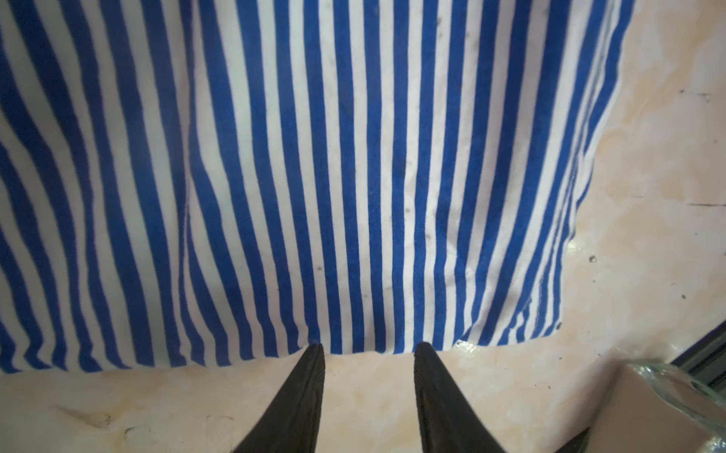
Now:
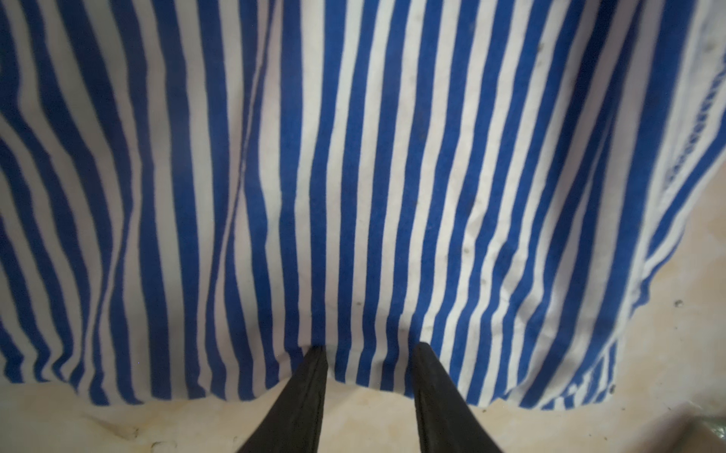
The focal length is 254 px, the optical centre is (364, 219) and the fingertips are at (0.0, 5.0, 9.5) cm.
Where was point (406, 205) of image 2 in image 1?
[346, 174]
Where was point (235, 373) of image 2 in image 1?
[212, 344]
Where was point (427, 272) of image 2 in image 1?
[375, 233]
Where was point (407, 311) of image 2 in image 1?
[364, 271]
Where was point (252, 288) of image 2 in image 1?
[212, 264]
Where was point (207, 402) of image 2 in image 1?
[180, 383]
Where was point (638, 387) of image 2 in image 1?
[570, 337]
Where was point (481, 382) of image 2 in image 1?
[443, 330]
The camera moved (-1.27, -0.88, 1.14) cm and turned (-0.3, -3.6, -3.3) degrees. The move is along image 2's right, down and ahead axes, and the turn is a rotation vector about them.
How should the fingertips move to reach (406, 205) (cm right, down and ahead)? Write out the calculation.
In image 1: (346, 174)
Lens distortion: small
Without the rotation = (346, 174) rotated by (0.3, 3.6, 3.3) degrees = (365, 172)
Shift in x = 365 - 406 = -41 px
Pixels from centre = 365 - 364 = 1 px
Depth = (focal length · move right - pixels from centre · move ahead) / shift = (254 · (-1.27) - 1 · 1.14) / (-41) = (-322.58 - 1.14) / (-41) = -323.72 / (-41) = 7.9 cm
Right of the camera = (x - centre x) · depth / focal length = (406 - 364) · 7.9 / 254 = 1.3 cm
Down from the camera = (y - centre y) · depth / focal length = (205 - 219) · 7.9 / 254 = -0.4 cm
From the fingertips = (right, down, depth) - fingertips = (1.3, -0.4, 7.9) - (0.0, 5.0, 9.5) = (1.3, -5.4, -1.6) cm
Between the fingers? no
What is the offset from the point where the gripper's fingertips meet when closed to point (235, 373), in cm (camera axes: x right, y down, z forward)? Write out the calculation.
In image 1: (212, 344)
Lens distortion: small
Without the rotation = (212, 344) rotated by (0.3, 3.6, 3.3) degrees = (227, 330)
Shift in y = 330 - 373 = -43 px
Pixels from centre = 330 - 219 = 111 px
Depth = (focal length · move down - pixels from centre · move ahead) / shift = (254 · (-0.88) - 111 · 1.14) / (-43) = (-223.52 - 126.54) / (-43) = -350.06 / (-43) = 8.1 cm
Right of the camera ≈ -4.2 cm
Down from the camera ≈ 4.7 cm
From the fingertips = (right, down, depth) - fingertips = (-4.2, 4.7, 8.1) - (0.0, 5.0, 9.5) = (-4.2, -0.3, -1.4) cm
Between the fingers? maybe
